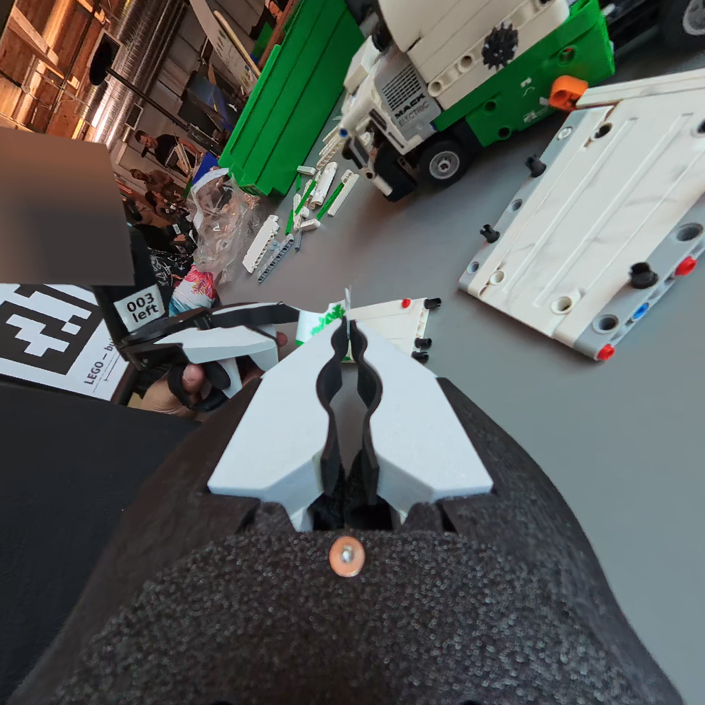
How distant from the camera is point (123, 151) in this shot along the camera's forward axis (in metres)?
4.965

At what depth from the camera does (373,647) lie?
0.133 feet

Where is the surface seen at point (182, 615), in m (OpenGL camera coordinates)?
(-0.025, -0.038, -0.043)

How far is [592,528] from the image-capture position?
3.57 inches

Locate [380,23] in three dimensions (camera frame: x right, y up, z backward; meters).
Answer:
(0.015, 0.174, -0.156)

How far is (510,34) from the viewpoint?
113mm

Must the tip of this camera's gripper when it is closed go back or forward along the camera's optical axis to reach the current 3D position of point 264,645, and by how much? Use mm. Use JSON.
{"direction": "back", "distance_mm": 112}

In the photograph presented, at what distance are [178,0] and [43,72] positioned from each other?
245.6 cm

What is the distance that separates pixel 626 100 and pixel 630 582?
0.542ft

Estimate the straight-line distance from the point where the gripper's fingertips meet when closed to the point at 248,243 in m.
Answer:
0.495

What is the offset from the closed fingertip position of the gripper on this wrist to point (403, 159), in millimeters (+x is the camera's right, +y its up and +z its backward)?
(37, 123, -59)

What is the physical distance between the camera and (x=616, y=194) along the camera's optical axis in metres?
0.108

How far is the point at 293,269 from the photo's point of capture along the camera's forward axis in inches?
14.15

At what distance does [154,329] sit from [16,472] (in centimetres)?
12.3

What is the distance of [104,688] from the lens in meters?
0.037

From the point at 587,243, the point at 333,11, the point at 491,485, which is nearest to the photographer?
the point at 491,485

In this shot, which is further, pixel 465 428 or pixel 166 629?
pixel 465 428

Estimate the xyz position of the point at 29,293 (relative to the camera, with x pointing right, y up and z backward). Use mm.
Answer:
(-525, 95, -481)

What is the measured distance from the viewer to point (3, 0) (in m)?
2.322

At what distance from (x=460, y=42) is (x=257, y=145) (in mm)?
420

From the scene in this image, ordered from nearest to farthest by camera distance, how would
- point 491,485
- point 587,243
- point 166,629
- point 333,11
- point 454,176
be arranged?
point 166,629 → point 491,485 → point 587,243 → point 454,176 → point 333,11

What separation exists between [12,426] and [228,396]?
0.117 m

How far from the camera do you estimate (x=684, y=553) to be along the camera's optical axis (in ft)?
0.251

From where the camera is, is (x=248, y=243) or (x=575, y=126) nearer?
(x=575, y=126)

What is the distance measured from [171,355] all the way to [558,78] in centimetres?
25.7

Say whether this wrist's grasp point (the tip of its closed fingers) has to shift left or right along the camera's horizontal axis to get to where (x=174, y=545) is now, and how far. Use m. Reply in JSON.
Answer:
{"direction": "left", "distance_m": 0.032}

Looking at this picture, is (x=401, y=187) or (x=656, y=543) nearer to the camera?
(x=656, y=543)
